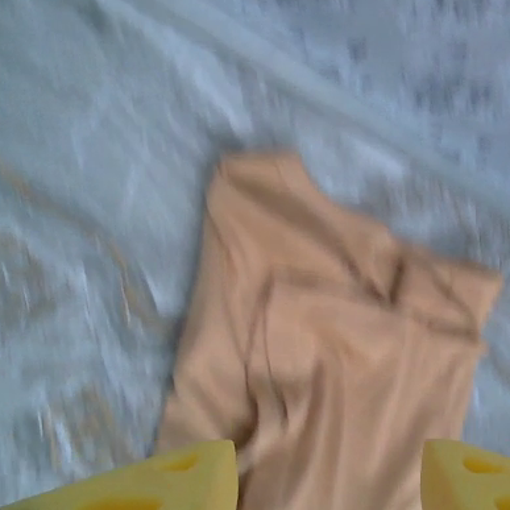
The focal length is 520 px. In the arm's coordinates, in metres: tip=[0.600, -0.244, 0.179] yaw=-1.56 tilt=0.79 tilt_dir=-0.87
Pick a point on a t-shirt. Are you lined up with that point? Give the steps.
T-shirt: pixel (335, 353)
Where the gripper would land if lowered straight down: (101, 366)
Error right in the picture ~ 0.118 m
Error up in the picture ~ -0.003 m
Picture right, in the arm's axes = (cos(yaw), sin(yaw)) = (cos(-1.56), sin(-1.56)) = (0.011, -1.000)
Picture up, in the arm's axes = (-sin(yaw), cos(yaw)) = (1.000, 0.011)
Move = error right * picture right + error up * picture up = 0.118 * (0.011, -1.000) + (-0.003) * (1.000, 0.011) = (-0.002, -0.118) m
Goal = tip + move = (0.600, -0.244) + (-0.002, -0.118) = (0.598, -0.362) m
Length of the move = sqrt((-0.002)**2 + (-0.118)**2) = 0.118 m
Lined up (within 0.02 m)? 0.118 >= 0.02, so no
